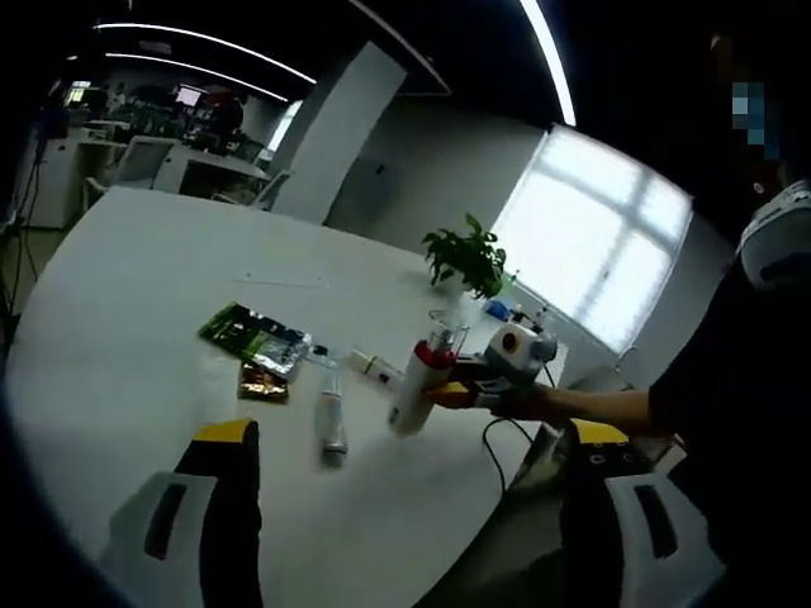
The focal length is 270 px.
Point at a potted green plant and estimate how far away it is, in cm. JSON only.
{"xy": [469, 259], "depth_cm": 105.0}
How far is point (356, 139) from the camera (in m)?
2.679
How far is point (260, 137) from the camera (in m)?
4.304
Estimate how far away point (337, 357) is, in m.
0.426
